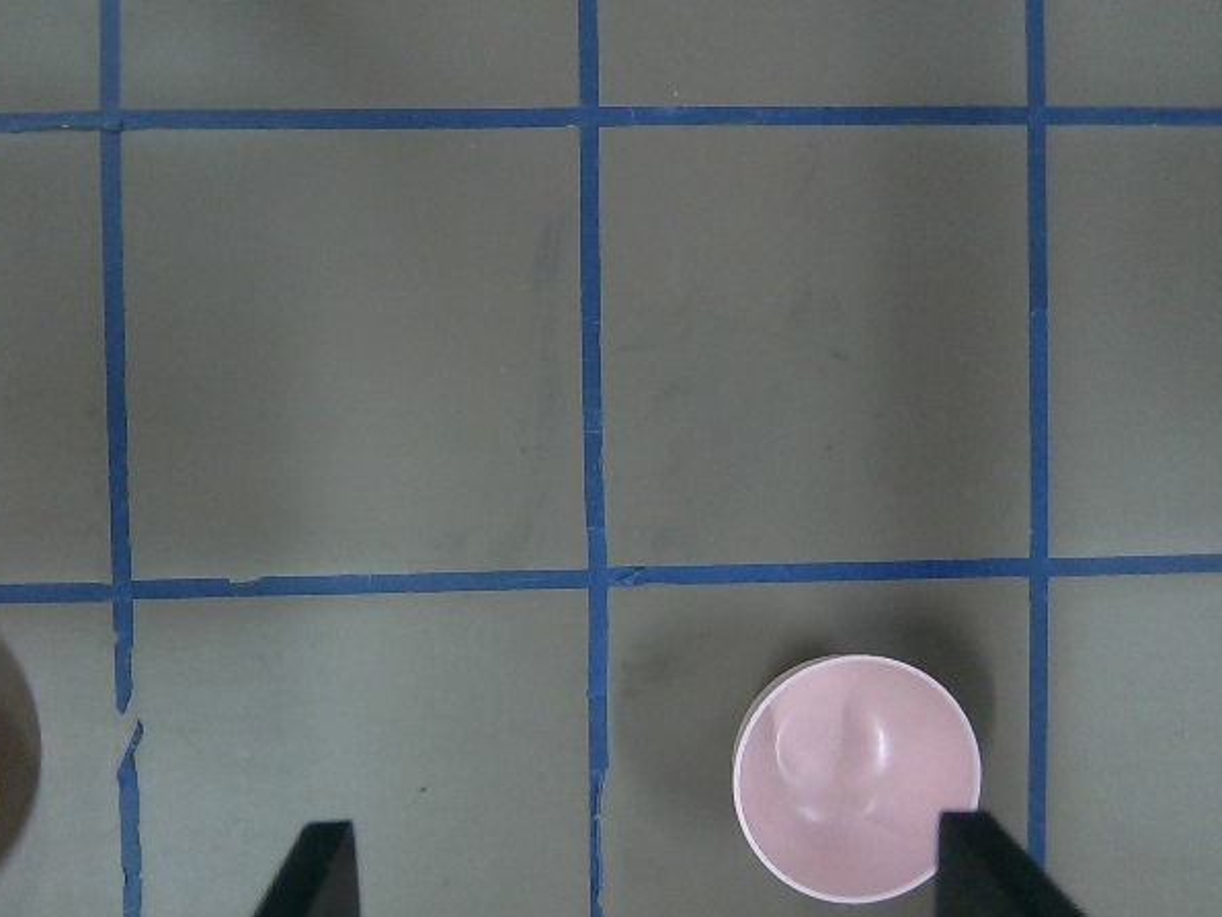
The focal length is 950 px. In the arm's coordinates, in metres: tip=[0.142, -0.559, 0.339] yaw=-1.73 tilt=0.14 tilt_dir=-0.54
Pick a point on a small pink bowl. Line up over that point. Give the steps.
Small pink bowl: pixel (856, 747)
Spot straight below the gripper: (567, 622)
Offset right in the image: about 0.151 m
Offset up in the image: about -0.069 m
Image right, in the arm's axes = (cos(yaw), sin(yaw)) = (cos(-1.73), sin(-1.73)) = (-0.159, -0.987)
Image up, in the arm's axes = (-sin(yaw), cos(yaw)) = (0.987, -0.159)
Move = offset right * image right + offset up * image up = 0.151 * (-0.159, -0.987) + (-0.069) * (0.987, -0.159) = (-0.092, -0.138) m
New position = tip + move = (0.142, -0.559) + (-0.092, -0.138) = (0.050, -0.697) m
Distance to move = sqrt((-0.092)^2 + (-0.138)^2) = 0.166 m
Lined up before the move (within 0.02 m)? 0.166 >= 0.02, so no
